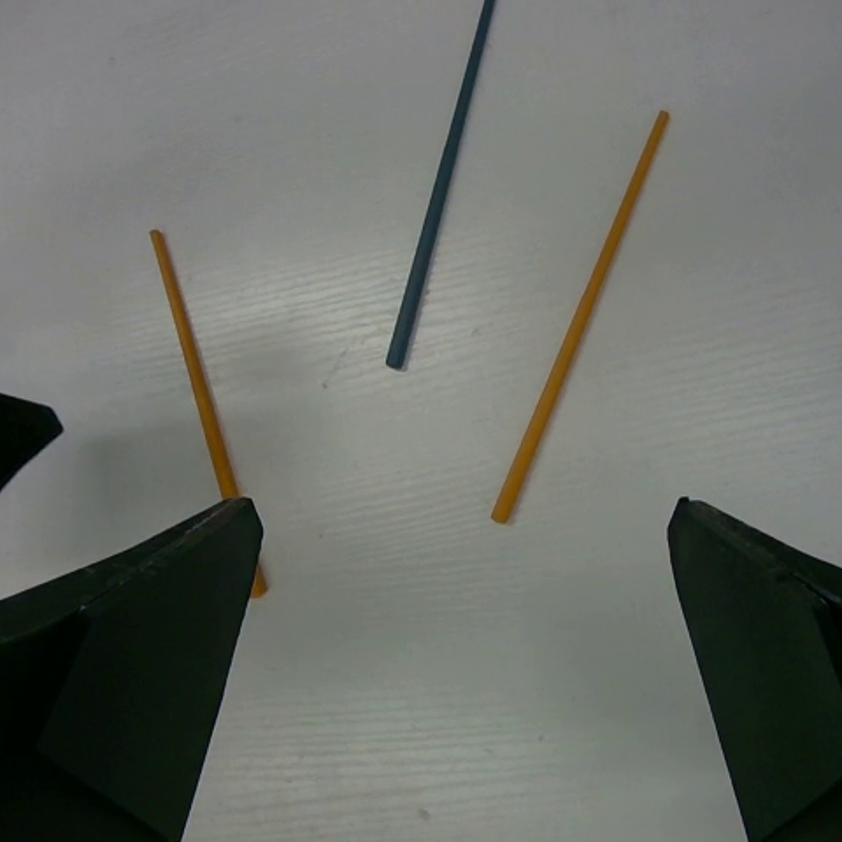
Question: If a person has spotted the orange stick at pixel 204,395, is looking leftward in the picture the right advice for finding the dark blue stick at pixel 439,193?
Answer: no

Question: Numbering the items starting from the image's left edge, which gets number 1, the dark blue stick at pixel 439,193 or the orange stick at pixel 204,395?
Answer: the orange stick

